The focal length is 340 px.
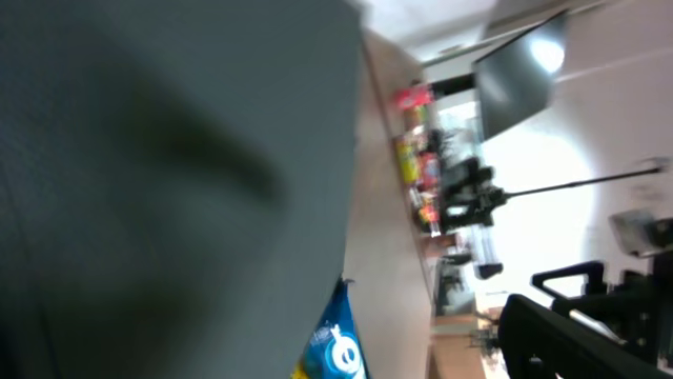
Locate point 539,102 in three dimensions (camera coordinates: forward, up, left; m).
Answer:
(1.693, 0.435, -1.004)

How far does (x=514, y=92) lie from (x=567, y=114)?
1.037 m

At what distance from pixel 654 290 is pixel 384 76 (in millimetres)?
849

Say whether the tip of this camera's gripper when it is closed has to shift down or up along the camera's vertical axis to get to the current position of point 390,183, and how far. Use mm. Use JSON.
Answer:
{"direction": "up", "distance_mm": 48}

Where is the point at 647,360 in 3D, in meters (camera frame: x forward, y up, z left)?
(0.272, -0.137, -0.247)

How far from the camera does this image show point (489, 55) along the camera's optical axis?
130.4cm

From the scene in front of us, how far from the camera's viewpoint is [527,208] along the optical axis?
275.1 centimetres

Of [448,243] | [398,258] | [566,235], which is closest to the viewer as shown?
[398,258]

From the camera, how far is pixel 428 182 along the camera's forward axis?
1.084 meters

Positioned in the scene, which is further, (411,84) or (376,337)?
(411,84)

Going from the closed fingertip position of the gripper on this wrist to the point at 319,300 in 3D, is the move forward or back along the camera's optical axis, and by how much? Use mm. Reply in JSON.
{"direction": "forward", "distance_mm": 129}

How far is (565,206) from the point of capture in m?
2.659

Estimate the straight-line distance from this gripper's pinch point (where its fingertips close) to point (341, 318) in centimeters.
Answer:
14.7

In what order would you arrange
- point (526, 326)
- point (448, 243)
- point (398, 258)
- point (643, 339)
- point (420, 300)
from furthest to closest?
point (448, 243)
point (420, 300)
point (398, 258)
point (643, 339)
point (526, 326)

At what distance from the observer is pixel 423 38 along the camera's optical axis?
4.728 feet

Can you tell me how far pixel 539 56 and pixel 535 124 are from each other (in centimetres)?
106.0

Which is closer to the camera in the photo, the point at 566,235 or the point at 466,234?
the point at 466,234

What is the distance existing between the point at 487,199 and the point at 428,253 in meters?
0.506

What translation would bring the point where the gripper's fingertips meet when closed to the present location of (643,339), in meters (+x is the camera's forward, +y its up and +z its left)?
(0.183, -0.089, -0.251)

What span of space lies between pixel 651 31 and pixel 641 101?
41.1 centimetres

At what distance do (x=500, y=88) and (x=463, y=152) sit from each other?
3.141 feet

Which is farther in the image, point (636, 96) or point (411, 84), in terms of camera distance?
point (636, 96)

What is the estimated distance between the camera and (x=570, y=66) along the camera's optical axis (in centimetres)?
221.3

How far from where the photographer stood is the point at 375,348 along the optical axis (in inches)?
20.47

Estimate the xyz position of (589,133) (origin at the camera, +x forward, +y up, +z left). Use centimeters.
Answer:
(225.0, 37.6, -166.6)

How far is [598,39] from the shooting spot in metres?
2.134

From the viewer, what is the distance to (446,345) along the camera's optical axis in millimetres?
2800
